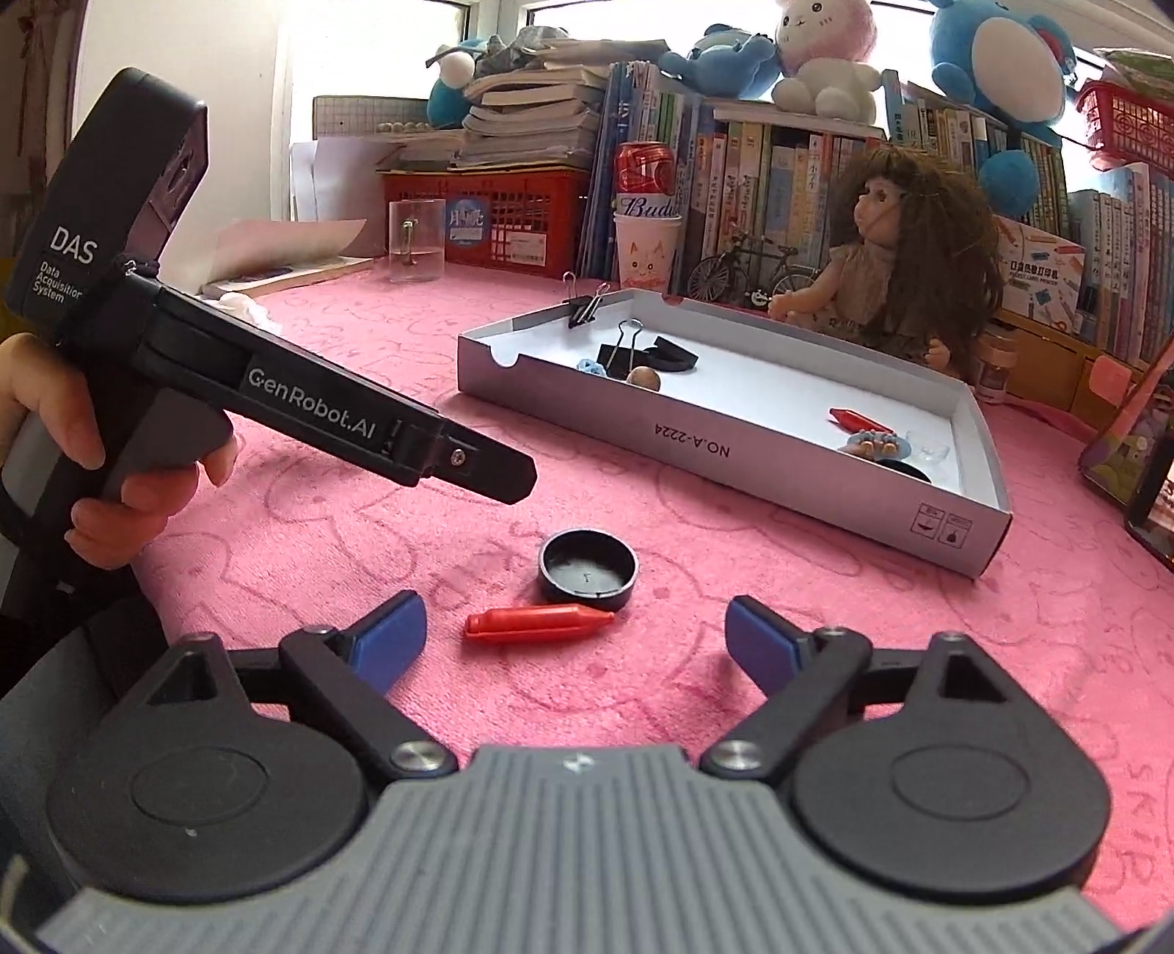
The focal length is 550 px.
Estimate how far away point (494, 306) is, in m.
0.52
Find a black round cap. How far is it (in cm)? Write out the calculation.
Pixel: (588, 568)
Opposite edges: (538, 560), (635, 576)
Size in pixels = sqrt((635 - 538)^2 + (576 - 560)^2) = 98 px
True size: about 3.3 cm
Depth = focal length * true size / size in pixels = 550 * 3.3 / 98 = 18.5 cm
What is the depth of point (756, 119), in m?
0.52
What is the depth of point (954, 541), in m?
0.19
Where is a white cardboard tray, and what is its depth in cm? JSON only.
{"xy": [743, 422], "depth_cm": 23.0}
